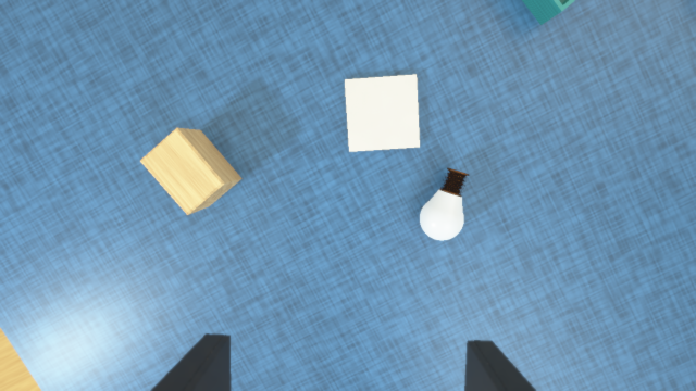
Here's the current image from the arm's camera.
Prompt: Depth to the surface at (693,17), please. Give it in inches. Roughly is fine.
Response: approx. 11 inches

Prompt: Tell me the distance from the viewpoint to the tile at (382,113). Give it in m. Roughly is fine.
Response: approx. 0.29 metres

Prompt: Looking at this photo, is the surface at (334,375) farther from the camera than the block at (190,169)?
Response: yes

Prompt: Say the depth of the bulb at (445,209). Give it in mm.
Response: approx. 270 millimetres

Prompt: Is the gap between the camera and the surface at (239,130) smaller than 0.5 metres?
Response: yes

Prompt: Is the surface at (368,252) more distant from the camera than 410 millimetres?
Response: no

